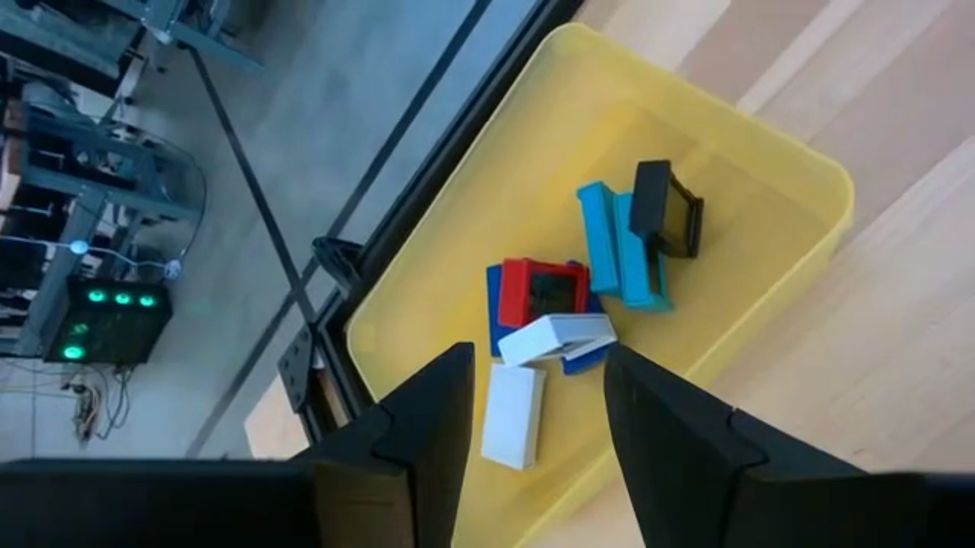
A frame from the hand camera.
Prompt: Which way must you shift to be aligned with the yellow tray at column 597, row 113: left or right? Answer in a sentence.
Response: From the hand's current position, the yellow tray at column 597, row 113 is to the right.

Prompt: 30 centimeters forward along the gripper axis — would that still leave it short of the yellow tray at column 597, row 113? Return a boolean.
Response: false

Prompt: Which vertical adjustment, up or down in the camera picture, aims the jaws straight at the yellow tray at column 597, row 113? Answer in a sentence.
Response: To aim directly at the yellow tray at column 597, row 113, the end effector must shift, in its own camera frame, up.

